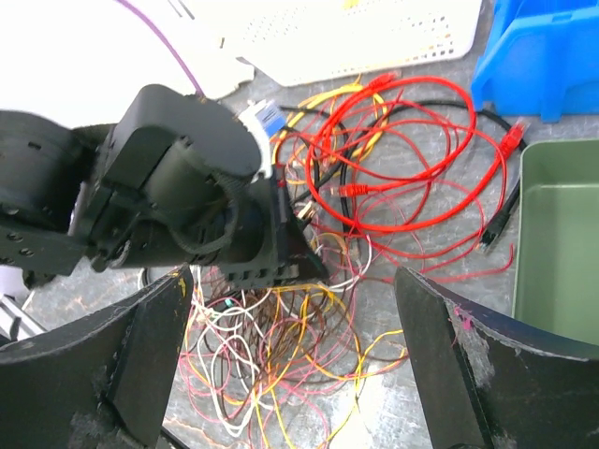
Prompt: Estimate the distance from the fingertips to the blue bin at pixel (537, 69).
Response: The distance separating the blue bin at pixel (537, 69) from the fingertips is 298 millimeters.

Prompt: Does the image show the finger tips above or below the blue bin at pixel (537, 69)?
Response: In the image, the finger tips are below the blue bin at pixel (537, 69).

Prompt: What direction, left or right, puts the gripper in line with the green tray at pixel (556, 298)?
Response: Aligning the TCP with the green tray at pixel (556, 298) requires a shift to the right.

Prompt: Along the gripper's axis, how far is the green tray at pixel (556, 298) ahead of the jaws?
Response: Counting only the direction the gripper points, the green tray at pixel (556, 298) is ahead of the jaw tips by 55 millimeters.

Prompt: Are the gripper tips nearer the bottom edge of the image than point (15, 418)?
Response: No.

